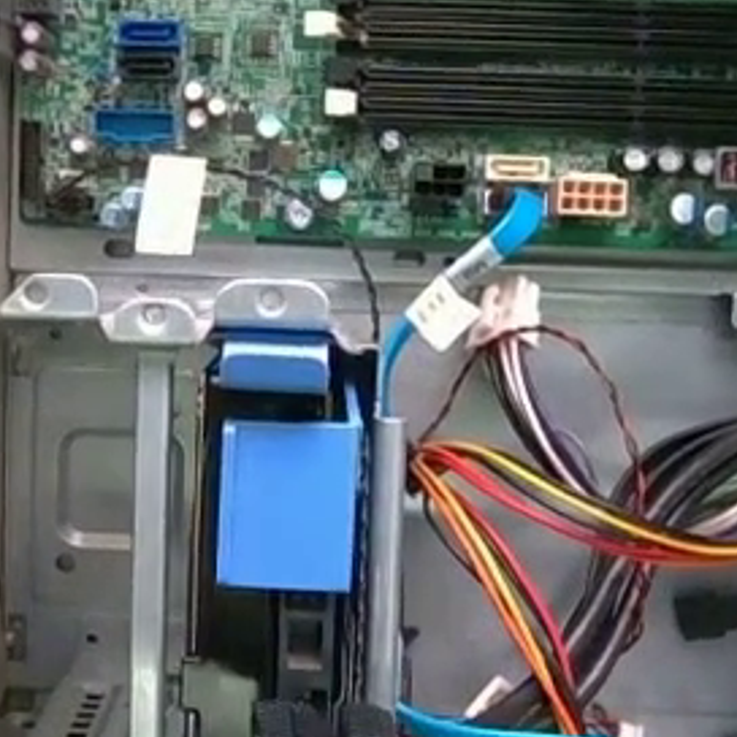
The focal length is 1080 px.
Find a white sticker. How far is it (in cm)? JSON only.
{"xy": [166, 228], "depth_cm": 24.0}
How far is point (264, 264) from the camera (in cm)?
30.9
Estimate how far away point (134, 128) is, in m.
0.298
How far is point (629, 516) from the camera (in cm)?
24.3
